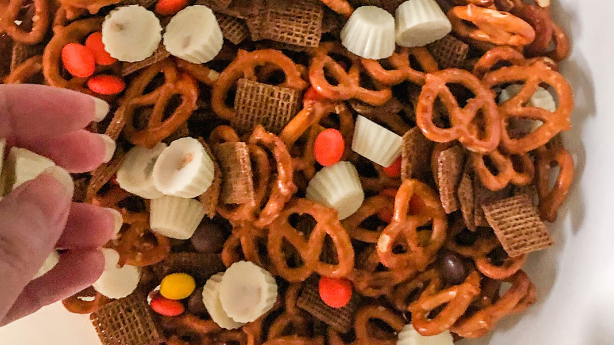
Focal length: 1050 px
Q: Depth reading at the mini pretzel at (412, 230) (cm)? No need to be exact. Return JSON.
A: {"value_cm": 39}
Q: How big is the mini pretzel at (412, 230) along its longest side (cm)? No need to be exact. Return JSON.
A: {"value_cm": 4}
